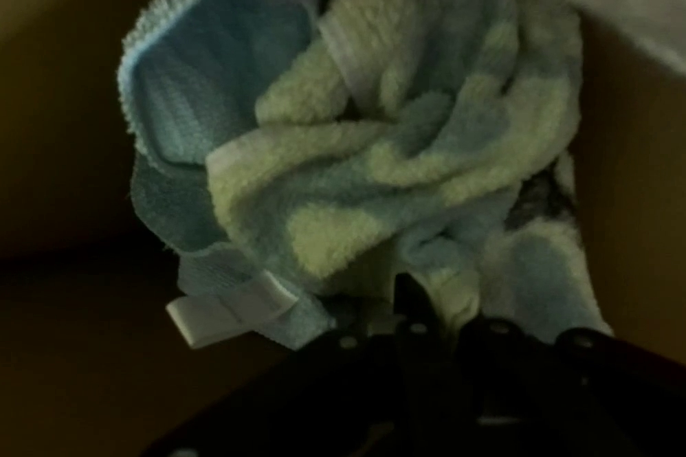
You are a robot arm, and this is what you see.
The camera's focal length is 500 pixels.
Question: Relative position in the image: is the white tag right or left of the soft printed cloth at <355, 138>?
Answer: left

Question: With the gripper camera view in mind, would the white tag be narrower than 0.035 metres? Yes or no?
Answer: yes

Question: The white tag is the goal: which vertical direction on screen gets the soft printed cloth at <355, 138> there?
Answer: down

